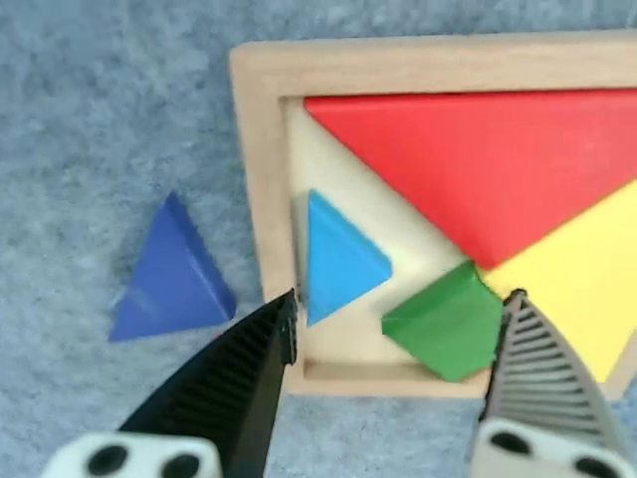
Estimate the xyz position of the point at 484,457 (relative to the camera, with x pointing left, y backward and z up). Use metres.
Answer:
(-0.026, -0.070, -0.034)

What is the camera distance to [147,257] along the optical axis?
0.13 meters

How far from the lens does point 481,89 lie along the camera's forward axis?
0.10 m

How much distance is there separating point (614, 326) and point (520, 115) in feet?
0.26

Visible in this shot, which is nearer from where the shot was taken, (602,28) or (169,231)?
(602,28)

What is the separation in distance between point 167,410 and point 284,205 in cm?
5.7

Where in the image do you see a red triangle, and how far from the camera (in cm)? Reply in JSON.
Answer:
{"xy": [478, 160], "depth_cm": 10.6}

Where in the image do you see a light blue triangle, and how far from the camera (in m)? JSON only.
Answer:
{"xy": [338, 259], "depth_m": 0.128}

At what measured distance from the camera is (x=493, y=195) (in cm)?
11.2

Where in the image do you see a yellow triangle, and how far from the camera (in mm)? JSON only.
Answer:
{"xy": [572, 280], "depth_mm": 126}

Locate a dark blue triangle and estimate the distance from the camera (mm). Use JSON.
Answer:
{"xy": [170, 274], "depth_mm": 134}

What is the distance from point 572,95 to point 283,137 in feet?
0.21

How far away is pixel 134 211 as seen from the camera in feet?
0.44

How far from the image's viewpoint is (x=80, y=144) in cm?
12.1

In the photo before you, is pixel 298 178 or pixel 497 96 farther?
pixel 298 178

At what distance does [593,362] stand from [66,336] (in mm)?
185

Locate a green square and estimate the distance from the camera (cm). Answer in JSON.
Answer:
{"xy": [448, 319], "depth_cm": 13.7}

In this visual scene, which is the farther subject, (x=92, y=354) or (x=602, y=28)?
(x=92, y=354)

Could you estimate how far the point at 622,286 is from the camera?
12.7 centimetres

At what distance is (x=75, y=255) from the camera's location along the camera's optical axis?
0.14 metres

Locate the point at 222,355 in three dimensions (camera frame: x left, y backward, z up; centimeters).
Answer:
(2.1, -10.1, -2.6)

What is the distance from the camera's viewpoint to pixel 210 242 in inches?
5.44
